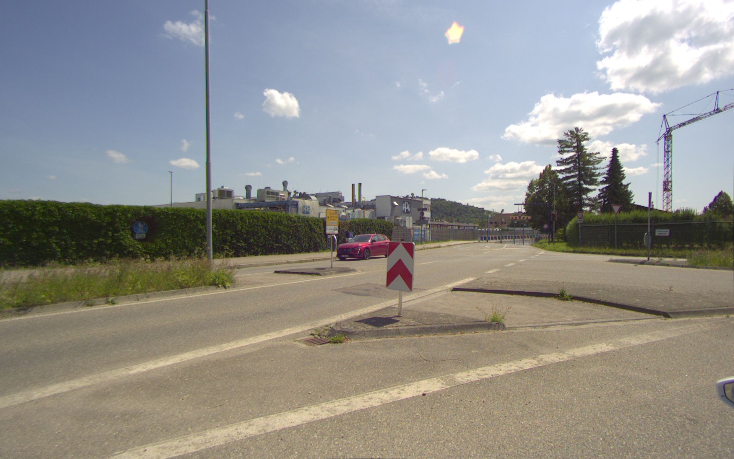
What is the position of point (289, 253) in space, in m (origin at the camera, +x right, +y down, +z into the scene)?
(-4.72, 1.19, 22.16)

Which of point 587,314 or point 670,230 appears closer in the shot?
point 587,314

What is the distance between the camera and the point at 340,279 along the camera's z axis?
1113 centimetres

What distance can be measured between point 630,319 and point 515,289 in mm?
2594

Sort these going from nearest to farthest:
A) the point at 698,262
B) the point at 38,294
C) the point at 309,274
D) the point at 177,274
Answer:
1. the point at 38,294
2. the point at 177,274
3. the point at 309,274
4. the point at 698,262

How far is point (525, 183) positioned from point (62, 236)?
64.1m

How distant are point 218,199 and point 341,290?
6082 cm

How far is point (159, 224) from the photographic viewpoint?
17289mm

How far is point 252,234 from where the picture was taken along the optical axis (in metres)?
21.6

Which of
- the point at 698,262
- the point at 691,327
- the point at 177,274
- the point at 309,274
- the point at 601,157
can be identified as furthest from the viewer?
the point at 601,157

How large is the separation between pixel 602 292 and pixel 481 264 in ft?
24.0

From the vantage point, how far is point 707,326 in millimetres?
5801

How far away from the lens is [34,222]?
537 inches

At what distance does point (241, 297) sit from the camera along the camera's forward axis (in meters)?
8.10

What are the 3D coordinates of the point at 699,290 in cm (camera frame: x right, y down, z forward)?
(749, 126, 856)

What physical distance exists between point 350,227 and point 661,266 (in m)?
20.7

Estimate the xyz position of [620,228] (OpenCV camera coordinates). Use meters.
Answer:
(18.35, -0.28, 27.58)

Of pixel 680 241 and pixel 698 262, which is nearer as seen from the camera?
pixel 698 262

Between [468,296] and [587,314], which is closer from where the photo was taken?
[587,314]

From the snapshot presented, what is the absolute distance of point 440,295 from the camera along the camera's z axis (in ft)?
28.3

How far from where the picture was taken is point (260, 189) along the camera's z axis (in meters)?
63.6

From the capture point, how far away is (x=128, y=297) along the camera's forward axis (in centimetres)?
758

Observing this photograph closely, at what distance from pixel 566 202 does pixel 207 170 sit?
6303 cm
